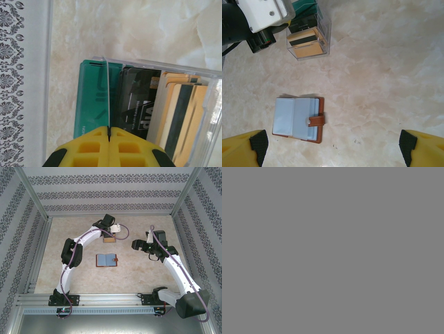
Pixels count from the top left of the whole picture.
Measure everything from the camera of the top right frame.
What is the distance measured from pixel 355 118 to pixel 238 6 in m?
0.278

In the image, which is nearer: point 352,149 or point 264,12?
point 264,12

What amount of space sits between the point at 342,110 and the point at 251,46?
0.729ft

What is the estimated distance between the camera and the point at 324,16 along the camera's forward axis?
1.137ft

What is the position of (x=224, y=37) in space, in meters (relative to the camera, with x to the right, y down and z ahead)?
(-0.159, -0.069, 0.199)

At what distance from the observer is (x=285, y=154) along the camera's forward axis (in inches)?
13.91

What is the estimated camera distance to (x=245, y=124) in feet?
1.519

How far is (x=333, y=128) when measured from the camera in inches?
11.83

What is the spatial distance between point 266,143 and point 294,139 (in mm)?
277

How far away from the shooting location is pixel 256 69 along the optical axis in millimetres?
491

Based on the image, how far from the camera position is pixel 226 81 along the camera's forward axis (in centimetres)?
58.7

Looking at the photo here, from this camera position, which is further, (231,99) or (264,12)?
(231,99)

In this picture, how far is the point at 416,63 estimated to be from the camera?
24.5 cm

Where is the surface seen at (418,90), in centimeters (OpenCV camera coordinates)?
(14.9, 0.9, 23.6)

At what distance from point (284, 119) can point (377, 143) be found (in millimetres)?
236

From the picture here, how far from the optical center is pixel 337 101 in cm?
30.9

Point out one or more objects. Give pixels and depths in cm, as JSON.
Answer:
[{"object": "small brown leather card holder", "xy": [320, 129], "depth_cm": 31.0}]
